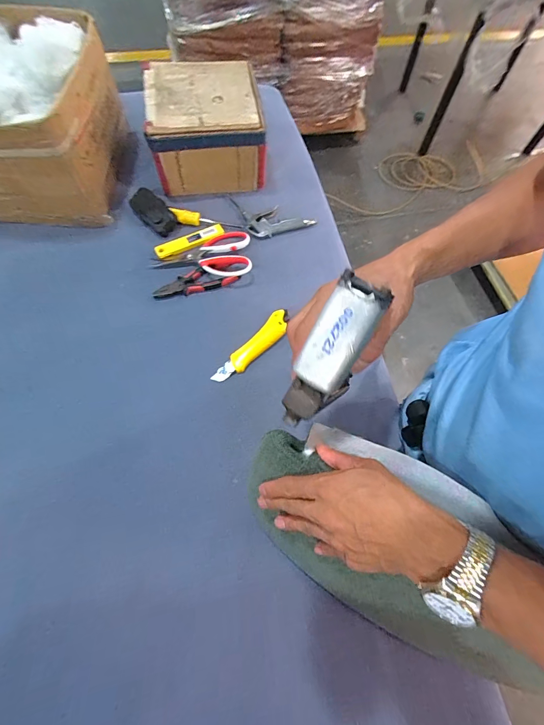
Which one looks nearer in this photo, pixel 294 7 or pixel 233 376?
pixel 233 376

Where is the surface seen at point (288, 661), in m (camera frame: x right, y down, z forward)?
(0.020, 0.368, 0.411)

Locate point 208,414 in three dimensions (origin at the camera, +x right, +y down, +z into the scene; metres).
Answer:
(-0.100, 0.082, 0.529)

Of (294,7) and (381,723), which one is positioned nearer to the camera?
(381,723)

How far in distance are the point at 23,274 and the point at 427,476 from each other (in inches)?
27.80

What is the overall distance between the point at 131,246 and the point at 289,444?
0.516m

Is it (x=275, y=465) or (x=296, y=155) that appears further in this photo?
(x=296, y=155)

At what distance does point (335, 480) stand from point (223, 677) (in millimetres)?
314

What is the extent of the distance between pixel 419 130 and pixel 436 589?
97.86 inches

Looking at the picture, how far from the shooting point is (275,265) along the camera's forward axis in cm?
63.2

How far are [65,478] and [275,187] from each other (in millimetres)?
679

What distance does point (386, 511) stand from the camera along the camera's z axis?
26.0 cm

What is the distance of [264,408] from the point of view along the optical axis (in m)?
0.539

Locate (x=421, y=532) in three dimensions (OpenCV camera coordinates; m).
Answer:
(0.109, 0.123, 0.242)

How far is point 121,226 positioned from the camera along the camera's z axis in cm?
65.0

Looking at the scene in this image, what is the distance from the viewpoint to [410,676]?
420mm

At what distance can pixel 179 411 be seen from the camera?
0.525m

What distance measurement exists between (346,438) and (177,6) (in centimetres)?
183.6

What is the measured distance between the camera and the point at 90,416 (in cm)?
50.9

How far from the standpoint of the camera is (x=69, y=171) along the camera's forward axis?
55.0cm

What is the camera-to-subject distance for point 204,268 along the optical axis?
60.9cm

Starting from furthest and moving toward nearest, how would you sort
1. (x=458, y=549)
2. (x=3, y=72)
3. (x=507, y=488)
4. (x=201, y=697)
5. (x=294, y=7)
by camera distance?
(x=294, y=7), (x=3, y=72), (x=201, y=697), (x=507, y=488), (x=458, y=549)

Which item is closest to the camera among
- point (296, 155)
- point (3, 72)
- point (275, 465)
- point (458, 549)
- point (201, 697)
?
point (458, 549)
